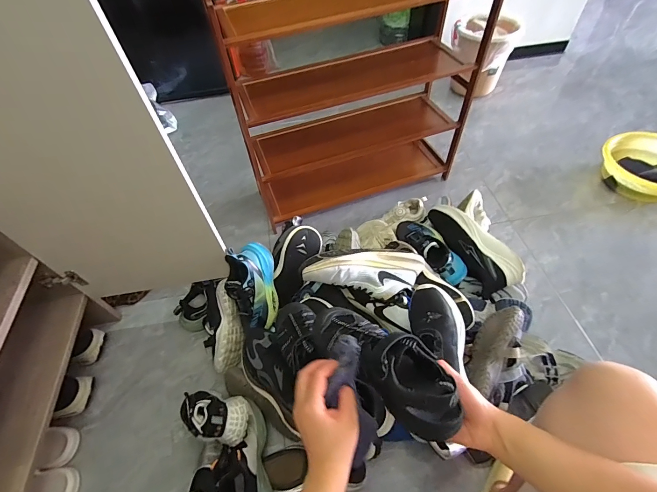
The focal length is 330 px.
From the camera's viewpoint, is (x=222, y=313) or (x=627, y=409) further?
(x=222, y=313)

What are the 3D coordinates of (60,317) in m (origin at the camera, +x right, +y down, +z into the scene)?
(-0.625, 0.167, 0.754)

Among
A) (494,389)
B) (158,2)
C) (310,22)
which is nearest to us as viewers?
(494,389)

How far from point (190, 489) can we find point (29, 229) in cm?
61.7

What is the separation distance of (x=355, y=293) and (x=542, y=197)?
0.851 meters

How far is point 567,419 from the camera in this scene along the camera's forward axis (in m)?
0.414

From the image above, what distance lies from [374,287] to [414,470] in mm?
400

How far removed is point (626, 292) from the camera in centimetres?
90.8

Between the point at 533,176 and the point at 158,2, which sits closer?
the point at 533,176

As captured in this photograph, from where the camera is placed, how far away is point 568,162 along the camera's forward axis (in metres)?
1.234

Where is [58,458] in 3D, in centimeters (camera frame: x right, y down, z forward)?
(-59.9, 47.2, 71.1)

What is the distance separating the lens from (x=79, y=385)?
0.772 m

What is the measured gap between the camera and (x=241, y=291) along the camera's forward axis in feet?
2.551

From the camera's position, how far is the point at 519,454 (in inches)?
14.71

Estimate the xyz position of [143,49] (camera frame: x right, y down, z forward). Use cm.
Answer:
(-128.4, -136.4, 228.2)

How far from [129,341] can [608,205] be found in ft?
4.924

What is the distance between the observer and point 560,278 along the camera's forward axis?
3.102 feet

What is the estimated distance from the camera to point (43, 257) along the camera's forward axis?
26.70 inches

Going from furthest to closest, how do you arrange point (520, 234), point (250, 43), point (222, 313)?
1. point (250, 43)
2. point (520, 234)
3. point (222, 313)

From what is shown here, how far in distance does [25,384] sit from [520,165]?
155.1 cm

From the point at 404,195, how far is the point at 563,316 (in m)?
0.595

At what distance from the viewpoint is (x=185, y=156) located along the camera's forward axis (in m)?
1.349
